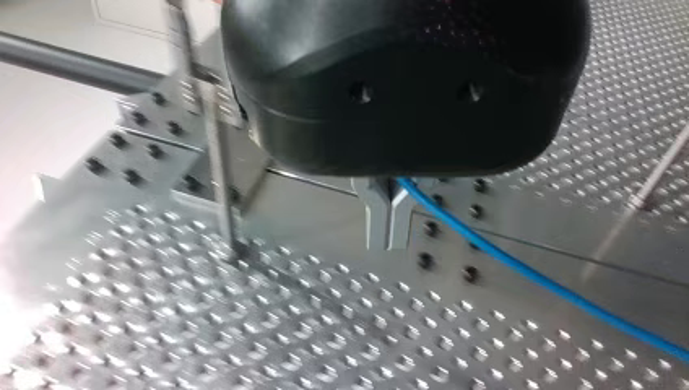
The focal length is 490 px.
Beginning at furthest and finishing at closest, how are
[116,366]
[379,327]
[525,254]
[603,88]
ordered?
[603,88] > [525,254] > [379,327] > [116,366]

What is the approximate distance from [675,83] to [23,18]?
2108mm

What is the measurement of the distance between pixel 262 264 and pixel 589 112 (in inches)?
14.10

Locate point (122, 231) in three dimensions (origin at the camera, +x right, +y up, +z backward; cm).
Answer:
(-14.6, -1.7, -32.0)

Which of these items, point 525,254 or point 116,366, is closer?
point 116,366

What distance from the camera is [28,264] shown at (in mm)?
296

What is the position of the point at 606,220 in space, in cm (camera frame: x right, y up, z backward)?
(19.7, -1.1, -37.9)

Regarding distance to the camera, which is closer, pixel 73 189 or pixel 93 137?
pixel 73 189

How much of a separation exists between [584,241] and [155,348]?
0.969 ft

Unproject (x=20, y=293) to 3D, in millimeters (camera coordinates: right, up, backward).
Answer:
(-186, -50, -281)

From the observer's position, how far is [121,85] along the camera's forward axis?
0.490 metres

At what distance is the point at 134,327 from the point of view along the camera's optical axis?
0.902 feet

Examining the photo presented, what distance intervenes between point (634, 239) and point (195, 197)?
320 millimetres

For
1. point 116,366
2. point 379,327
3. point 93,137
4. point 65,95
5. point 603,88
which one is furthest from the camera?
point 65,95

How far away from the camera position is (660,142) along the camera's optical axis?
463mm

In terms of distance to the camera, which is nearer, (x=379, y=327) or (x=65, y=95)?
(x=379, y=327)

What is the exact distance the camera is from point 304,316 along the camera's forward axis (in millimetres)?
292

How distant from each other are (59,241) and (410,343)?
0.225 m

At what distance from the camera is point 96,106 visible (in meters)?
1.547

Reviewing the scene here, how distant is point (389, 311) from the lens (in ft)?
0.986

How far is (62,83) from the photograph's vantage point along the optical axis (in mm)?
1606

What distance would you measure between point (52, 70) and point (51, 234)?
26.8cm

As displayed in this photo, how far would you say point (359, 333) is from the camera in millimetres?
288
